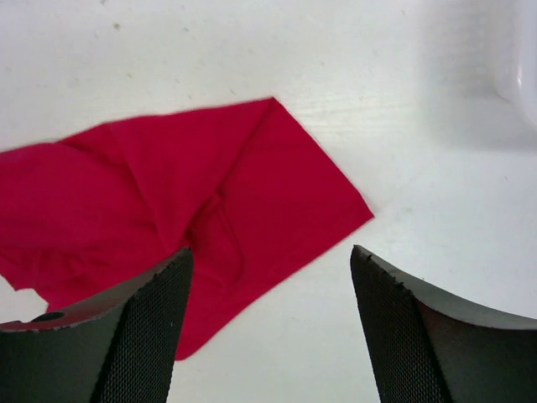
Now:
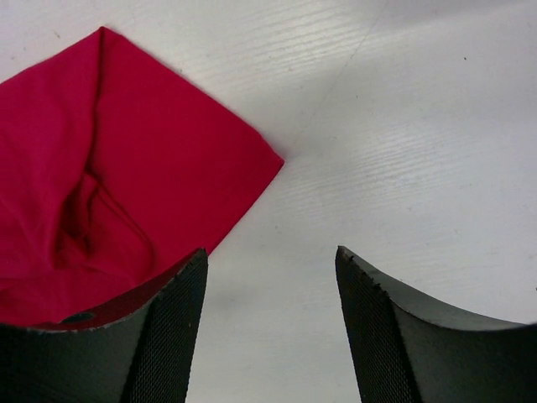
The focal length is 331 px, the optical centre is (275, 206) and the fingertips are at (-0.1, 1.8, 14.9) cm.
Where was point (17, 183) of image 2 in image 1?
[160, 187]
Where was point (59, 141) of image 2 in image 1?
[206, 163]
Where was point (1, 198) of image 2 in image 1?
[144, 195]
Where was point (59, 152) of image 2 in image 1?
[203, 171]
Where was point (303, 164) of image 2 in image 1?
[383, 222]
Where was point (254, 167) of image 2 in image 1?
[348, 216]
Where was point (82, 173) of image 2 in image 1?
[214, 192]
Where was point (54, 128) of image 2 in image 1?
[206, 153]
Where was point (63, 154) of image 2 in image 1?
[206, 174]
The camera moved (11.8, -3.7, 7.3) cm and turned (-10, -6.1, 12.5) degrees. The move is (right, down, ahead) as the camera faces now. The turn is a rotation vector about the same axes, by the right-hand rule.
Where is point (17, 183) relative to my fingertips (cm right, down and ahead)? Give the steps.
Match in image 1: (160, 187)
Lens distortion: small
Without the rotation = (160, 187) rotated by (10, 6.1, -12.5) degrees = (189, 151)
Parallax in x = 189 − 17 = 172 px
Pixels from centre = 189 − 275 = -86 px
Depth = (focal length × move right − pixels from centre × move ahead) ÷ parallax = (331 × 11.8 − (-86) × 7.3) ÷ 172 = (3905.8 − (-627.8)) ÷ 172 = 4533.6 ÷ 172 = 26.4 cm
Right of the camera ≈ -20.9 cm
Down from the camera ≈ -1.9 cm
Offset = (right, down, depth) − fingertips = (-20.9, -1.9, 26.4) − (-0.1, 1.8, 14.9) = (-20.8, -3.7, 11.5) cm
Would the fingertips close on that exact spot? no
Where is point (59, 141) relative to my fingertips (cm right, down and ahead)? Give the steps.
Match in image 1: (206, 163)
Lens distortion: small
Without the rotation = (206, 163) rotated by (10, 6.1, -12.5) degrees = (226, 117)
Parallax in x = 226 − 59 = 167 px
Pixels from centre = 226 − 275 = -49 px
Depth = (focal length × move right − pixels from centre × move ahead) ÷ parallax = (331 × 11.8 − (-49) × 7.3) ÷ 167 = (3905.8 − (-357.7)) ÷ 167 = 4263.5 ÷ 167 = 25.5 cm
Right of the camera ≈ -16.8 cm
Down from the camera ≈ -5.1 cm
Offset = (right, down, depth) − fingertips = (-16.8, -5.1, 25.5) − (-0.1, 1.8, 14.9) = (-16.7, -6.9, 10.6) cm
Would the fingertips close on that exact spot? no
